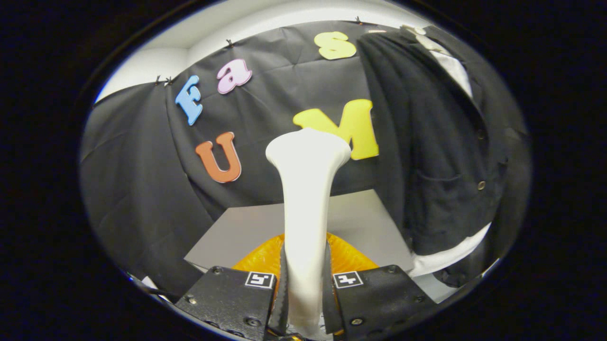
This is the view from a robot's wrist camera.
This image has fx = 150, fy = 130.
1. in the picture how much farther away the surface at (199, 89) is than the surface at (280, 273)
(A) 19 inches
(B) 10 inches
(A)
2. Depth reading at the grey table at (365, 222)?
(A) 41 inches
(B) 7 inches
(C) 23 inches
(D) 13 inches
(D)
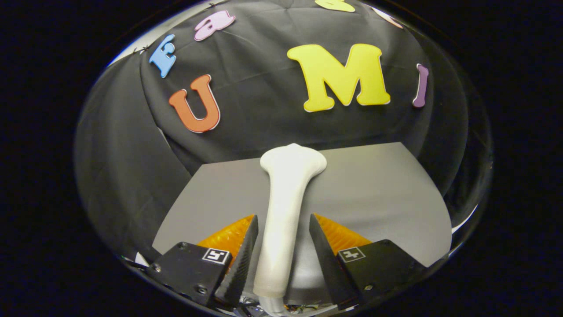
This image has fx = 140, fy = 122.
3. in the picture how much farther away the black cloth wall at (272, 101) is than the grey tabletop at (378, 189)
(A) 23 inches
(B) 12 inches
(B)
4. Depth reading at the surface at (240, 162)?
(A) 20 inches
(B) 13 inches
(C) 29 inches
(B)
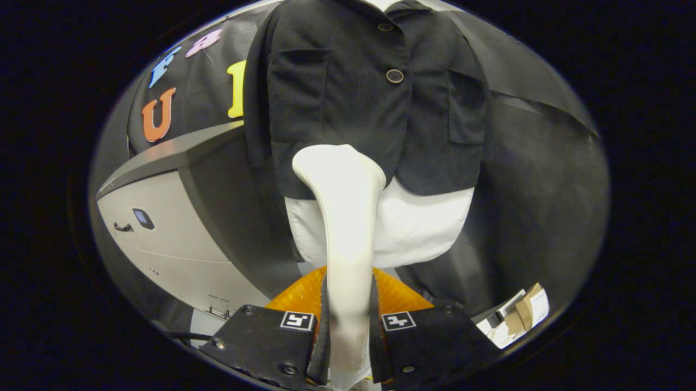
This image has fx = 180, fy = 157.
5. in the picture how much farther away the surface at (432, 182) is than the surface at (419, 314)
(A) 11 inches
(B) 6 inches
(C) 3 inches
(B)
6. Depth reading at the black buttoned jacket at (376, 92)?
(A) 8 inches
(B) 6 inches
(B)
